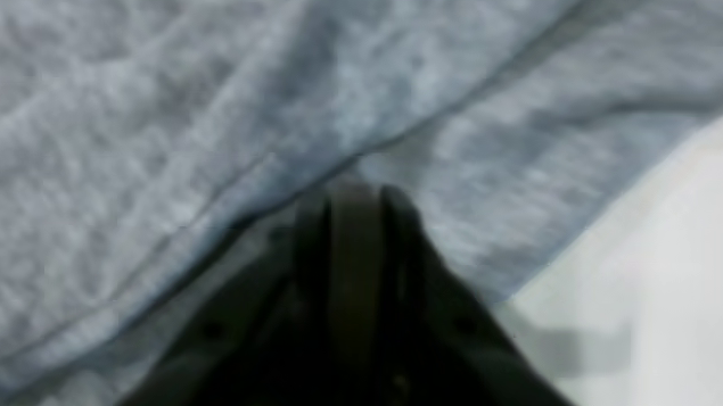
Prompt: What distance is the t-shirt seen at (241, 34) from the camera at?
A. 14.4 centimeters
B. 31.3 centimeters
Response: A

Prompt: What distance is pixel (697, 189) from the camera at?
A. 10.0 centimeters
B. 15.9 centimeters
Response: B

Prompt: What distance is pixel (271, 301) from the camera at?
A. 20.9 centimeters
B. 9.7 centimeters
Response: B

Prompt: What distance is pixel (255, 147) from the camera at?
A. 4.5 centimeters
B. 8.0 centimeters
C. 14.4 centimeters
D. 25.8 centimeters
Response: C

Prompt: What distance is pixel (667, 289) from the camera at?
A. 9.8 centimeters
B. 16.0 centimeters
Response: B

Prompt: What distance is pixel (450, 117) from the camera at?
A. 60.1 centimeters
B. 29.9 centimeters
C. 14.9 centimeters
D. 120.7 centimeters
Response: C

